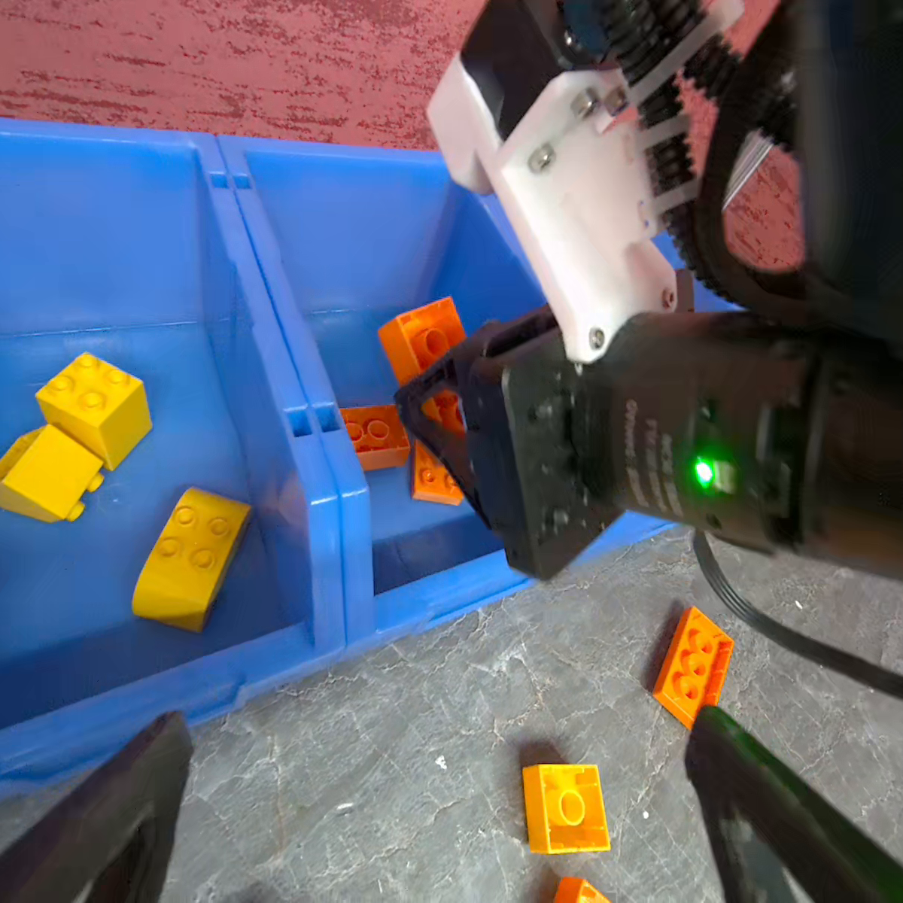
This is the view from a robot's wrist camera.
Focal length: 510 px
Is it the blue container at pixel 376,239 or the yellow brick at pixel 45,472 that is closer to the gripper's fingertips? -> the yellow brick
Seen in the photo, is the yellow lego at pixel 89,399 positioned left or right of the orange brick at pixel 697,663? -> left
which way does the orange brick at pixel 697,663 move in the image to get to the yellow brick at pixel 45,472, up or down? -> up
